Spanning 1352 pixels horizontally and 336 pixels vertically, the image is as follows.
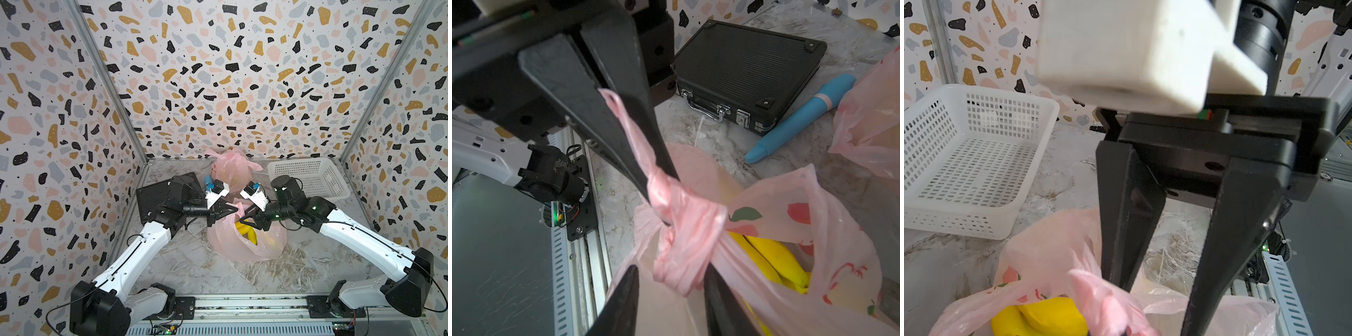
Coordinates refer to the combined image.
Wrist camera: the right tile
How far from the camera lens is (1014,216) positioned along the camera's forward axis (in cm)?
39.6

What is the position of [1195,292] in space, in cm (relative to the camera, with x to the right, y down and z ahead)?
(2.7, 4.8, 11.0)

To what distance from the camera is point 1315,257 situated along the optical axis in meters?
0.546

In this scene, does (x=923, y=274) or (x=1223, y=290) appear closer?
(x=1223, y=290)

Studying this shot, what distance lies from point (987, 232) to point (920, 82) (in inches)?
19.62

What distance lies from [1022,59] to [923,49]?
0.236 metres

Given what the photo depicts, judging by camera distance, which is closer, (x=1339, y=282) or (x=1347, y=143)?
(x=1339, y=282)

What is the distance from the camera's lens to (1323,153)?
11.4cm

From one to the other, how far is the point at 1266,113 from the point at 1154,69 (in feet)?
0.268

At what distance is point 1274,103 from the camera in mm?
113

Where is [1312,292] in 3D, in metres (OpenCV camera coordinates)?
(0.316, 0.203, 0.478)

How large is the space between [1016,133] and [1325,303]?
0.682m

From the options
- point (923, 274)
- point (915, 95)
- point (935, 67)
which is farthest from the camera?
point (935, 67)

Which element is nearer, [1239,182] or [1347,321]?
[1239,182]

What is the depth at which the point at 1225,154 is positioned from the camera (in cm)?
11.2

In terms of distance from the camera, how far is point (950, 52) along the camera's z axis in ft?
2.339

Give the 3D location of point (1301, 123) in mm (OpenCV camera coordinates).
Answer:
(67, -16, 111)

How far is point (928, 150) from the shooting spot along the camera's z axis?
1.643 feet

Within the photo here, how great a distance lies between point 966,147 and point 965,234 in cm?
24.5

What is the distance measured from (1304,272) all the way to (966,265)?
583mm

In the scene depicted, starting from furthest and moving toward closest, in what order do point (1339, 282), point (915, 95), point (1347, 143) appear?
point (1347, 143) → point (915, 95) → point (1339, 282)

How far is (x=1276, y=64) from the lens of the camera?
0.485 ft

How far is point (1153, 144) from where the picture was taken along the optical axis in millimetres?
126
